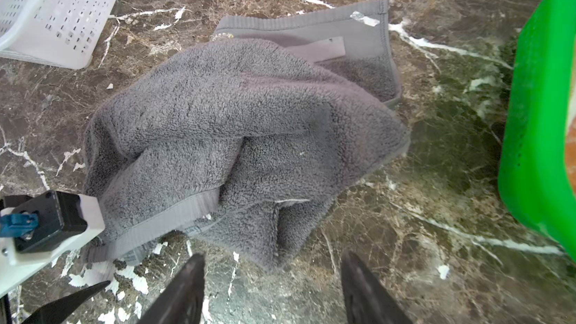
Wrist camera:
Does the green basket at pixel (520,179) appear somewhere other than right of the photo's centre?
no
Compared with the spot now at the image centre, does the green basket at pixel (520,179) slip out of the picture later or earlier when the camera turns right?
later
